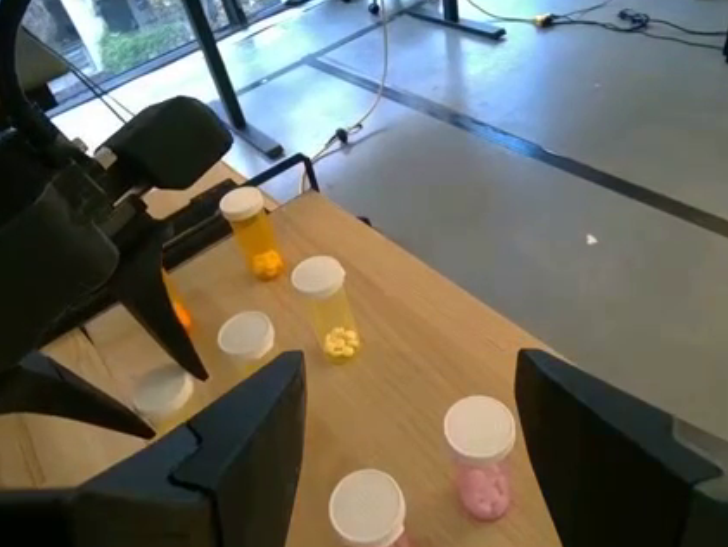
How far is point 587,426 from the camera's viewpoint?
0.078m

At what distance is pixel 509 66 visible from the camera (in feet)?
8.752

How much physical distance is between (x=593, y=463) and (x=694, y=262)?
177.3 cm

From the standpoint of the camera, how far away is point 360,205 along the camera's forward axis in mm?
2098

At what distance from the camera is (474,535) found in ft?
0.782

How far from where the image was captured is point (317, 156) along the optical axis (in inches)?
94.33

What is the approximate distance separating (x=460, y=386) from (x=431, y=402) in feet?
0.058

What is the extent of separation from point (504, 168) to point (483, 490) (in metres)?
1.980

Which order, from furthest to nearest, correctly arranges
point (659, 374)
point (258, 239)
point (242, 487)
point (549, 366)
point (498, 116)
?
1. point (498, 116)
2. point (659, 374)
3. point (258, 239)
4. point (549, 366)
5. point (242, 487)

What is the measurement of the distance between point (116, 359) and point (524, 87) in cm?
247.3

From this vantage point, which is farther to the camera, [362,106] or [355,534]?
[362,106]

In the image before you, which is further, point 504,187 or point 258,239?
point 504,187

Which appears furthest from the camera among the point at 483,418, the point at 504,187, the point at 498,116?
the point at 498,116

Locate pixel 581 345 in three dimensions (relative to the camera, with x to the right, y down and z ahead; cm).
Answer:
(57.5, 18.9, 147.1)

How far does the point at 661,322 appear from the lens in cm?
147.0

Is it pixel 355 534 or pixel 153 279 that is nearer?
pixel 355 534

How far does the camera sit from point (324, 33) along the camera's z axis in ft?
11.086

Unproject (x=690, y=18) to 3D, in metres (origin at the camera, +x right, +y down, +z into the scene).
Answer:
(1.584, -1.237, 2.684)

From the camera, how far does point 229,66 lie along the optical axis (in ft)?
10.820

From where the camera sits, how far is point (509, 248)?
1784 mm

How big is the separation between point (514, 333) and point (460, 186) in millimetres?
1809

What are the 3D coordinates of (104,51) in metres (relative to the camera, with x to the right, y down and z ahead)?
(-1.557, -1.334, 3.352)

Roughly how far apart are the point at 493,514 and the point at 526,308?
141.9cm
